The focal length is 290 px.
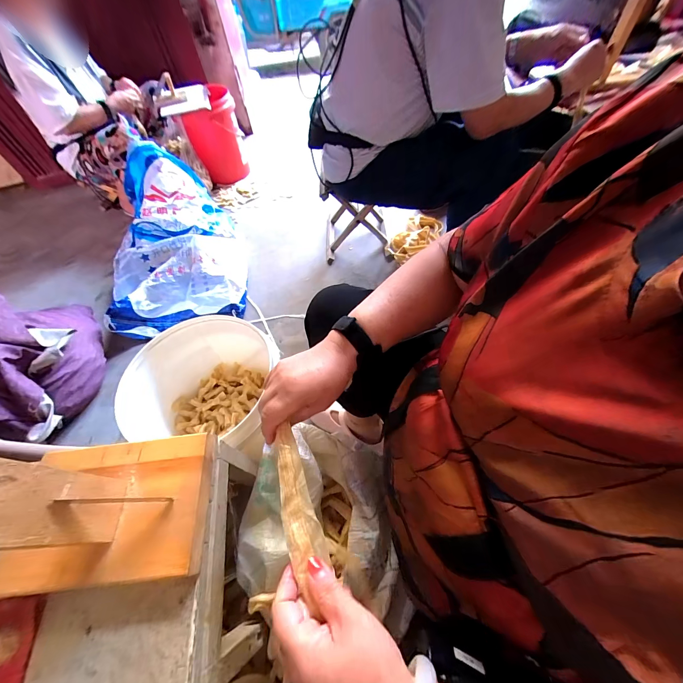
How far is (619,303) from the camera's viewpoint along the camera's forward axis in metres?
0.166

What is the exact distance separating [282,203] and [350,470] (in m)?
1.408

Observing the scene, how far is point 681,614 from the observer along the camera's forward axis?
0.133 meters

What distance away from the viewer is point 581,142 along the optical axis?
197 mm

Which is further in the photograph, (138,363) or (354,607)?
(138,363)

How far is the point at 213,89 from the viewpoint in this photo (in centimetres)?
143.6

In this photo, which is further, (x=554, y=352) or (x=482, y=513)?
(x=482, y=513)

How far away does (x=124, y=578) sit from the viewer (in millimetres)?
286

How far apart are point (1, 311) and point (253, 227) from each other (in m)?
0.905

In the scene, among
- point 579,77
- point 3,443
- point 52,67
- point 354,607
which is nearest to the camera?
point 354,607

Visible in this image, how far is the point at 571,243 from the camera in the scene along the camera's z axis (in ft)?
0.656

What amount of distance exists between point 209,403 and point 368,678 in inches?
24.25

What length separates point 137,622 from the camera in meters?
0.288

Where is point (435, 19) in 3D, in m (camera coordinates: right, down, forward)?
(0.196, -0.671, 0.606)

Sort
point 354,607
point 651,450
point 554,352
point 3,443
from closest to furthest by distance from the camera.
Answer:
1. point 651,450
2. point 554,352
3. point 354,607
4. point 3,443

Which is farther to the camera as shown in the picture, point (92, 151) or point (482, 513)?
point (92, 151)

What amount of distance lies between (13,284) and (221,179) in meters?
1.187

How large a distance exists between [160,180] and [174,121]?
1.716ft

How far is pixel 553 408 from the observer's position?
0.597ft

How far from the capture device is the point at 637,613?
14.3 cm

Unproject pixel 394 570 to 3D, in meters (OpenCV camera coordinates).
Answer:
(0.080, 0.343, 0.435)

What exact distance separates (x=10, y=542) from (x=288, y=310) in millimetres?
964

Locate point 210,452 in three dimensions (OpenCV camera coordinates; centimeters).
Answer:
(-16.2, 13.7, 35.8)
